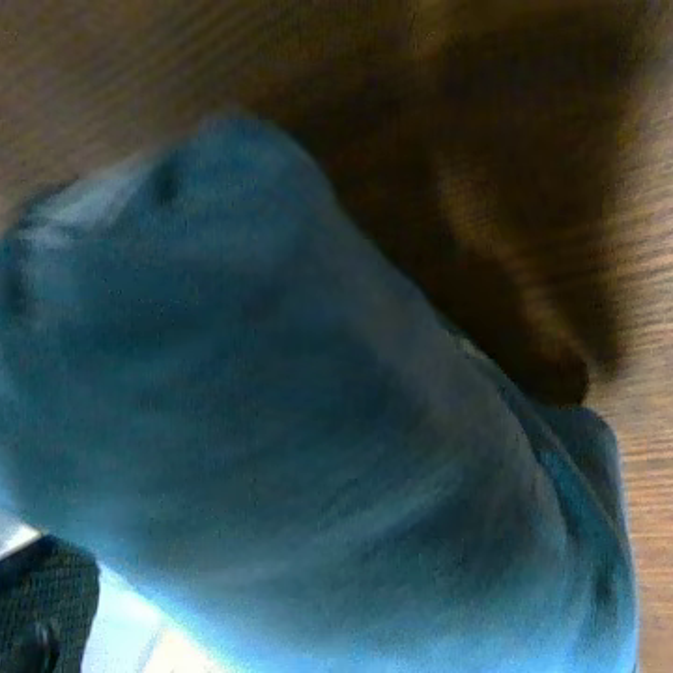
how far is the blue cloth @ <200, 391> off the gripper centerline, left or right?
Left: 1.8 cm
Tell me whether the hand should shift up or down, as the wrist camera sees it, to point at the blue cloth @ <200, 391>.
Up
